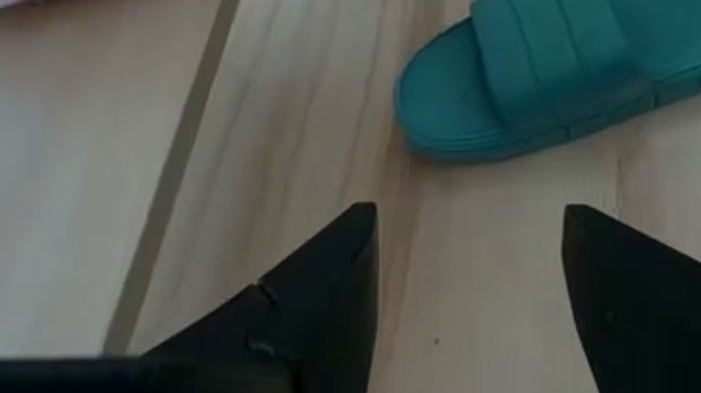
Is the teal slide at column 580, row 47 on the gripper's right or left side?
right

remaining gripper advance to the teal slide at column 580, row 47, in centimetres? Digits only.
22.1

